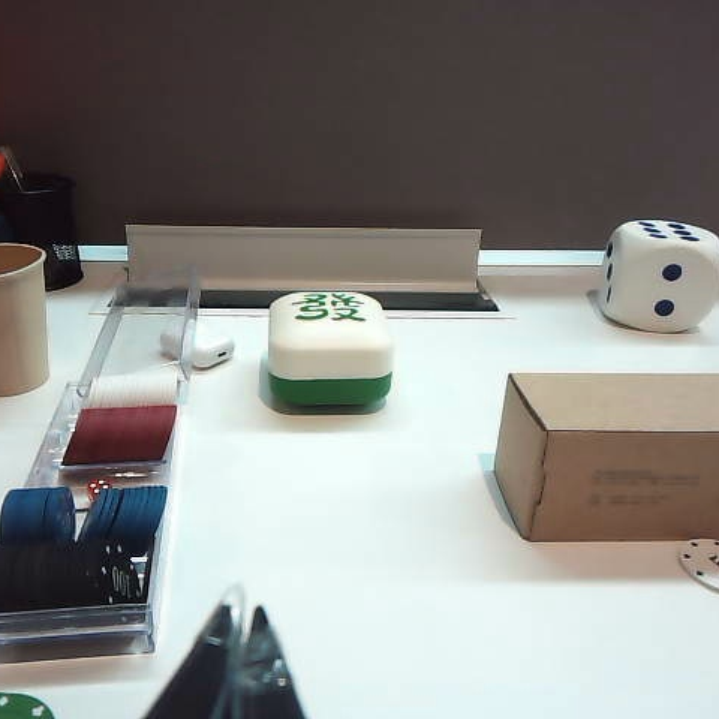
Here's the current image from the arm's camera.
Which side would I find the brown cardboard box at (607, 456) on relative to my fingers, left or right?
[1] right
[2] left
1
Please report the distance between the lens and the brown cardboard box.
[1] 67 cm
[2] 47 cm
[3] 34 cm
3
